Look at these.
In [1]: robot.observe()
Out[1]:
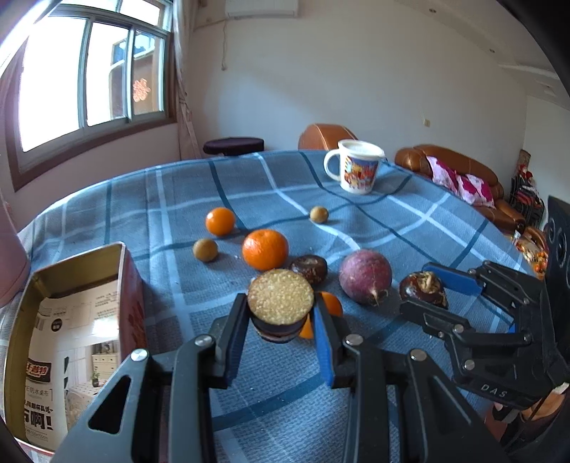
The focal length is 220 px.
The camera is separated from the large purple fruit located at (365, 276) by 17 centimeters.
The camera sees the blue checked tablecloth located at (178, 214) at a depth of 31 centimeters.
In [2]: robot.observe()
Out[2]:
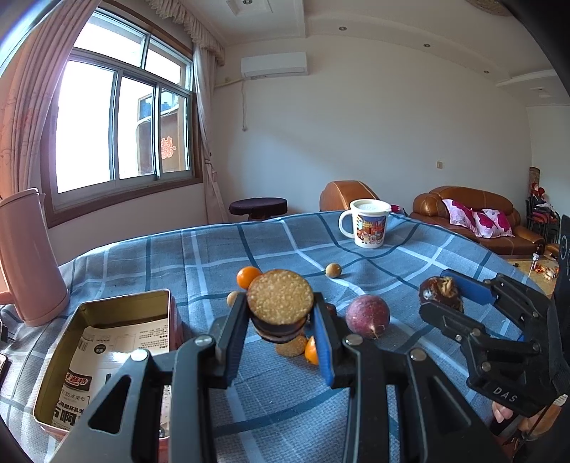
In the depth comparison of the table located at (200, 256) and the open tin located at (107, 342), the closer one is the open tin.
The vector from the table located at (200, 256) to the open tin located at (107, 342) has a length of 25 centimeters.
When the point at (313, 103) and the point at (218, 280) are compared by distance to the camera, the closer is the point at (218, 280).
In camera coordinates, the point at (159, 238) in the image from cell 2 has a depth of 42 centimeters.
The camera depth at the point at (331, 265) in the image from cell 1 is 23 centimeters.
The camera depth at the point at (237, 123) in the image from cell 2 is 230 centimeters.
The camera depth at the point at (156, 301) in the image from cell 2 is 24 centimeters.
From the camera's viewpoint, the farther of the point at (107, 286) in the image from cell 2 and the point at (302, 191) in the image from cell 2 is the point at (302, 191) in the image from cell 2.
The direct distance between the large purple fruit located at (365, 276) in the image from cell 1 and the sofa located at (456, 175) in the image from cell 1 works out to 261 centimeters.
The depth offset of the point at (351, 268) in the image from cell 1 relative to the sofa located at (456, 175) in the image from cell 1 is -156 centimeters.
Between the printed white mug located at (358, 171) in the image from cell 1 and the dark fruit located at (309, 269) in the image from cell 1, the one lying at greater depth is the printed white mug.
